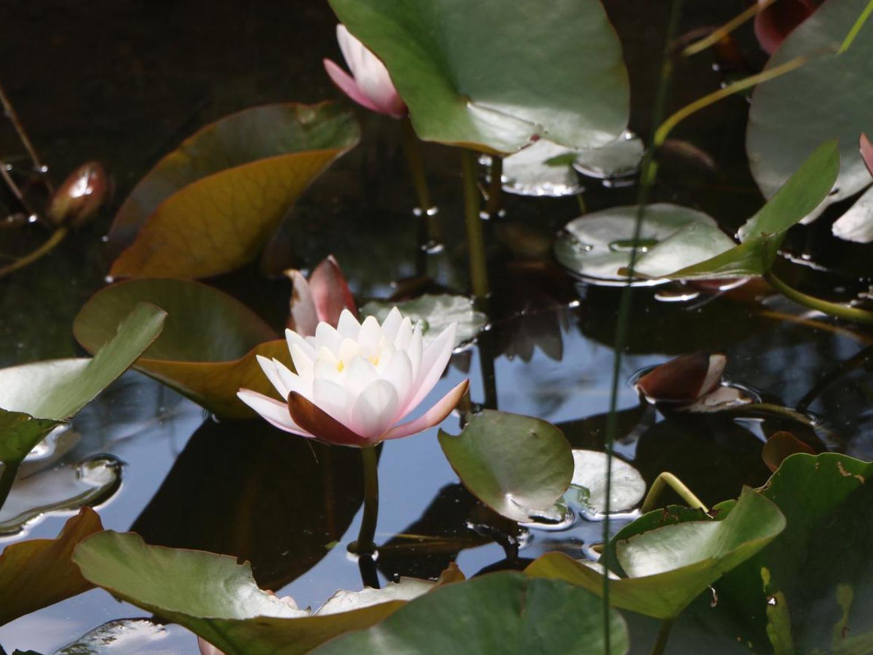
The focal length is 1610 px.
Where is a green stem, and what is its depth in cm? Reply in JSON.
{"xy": [473, 225], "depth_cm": 95.5}
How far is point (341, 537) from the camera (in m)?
0.792
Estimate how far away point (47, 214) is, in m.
1.060
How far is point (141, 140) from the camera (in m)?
1.151
